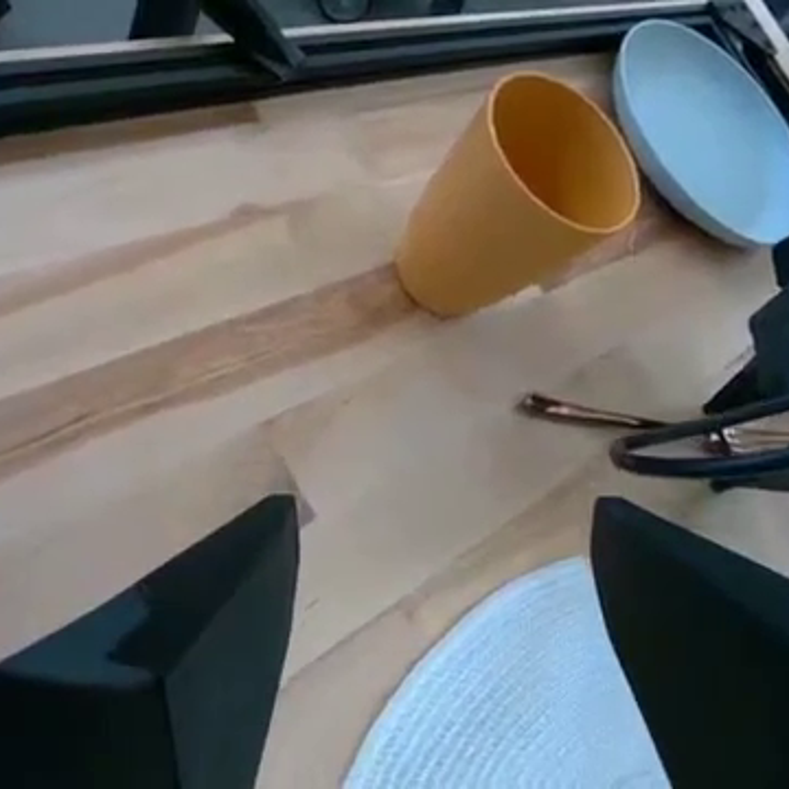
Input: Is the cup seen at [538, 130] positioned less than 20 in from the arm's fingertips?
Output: Yes
